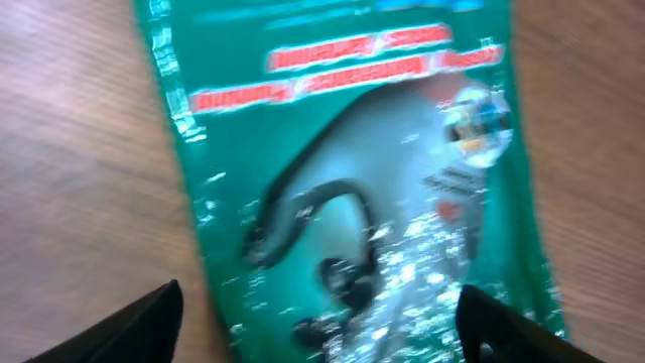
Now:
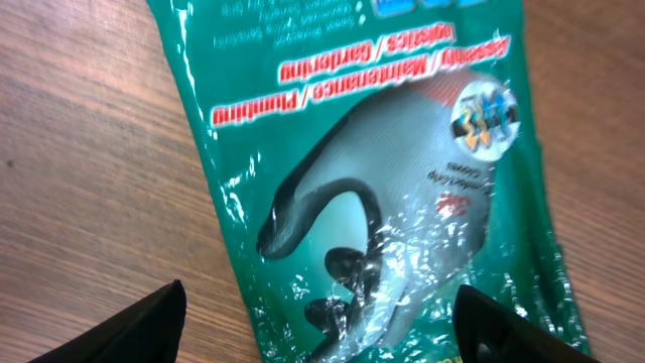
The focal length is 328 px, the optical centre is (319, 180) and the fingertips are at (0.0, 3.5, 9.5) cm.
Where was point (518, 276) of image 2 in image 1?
[510, 286]
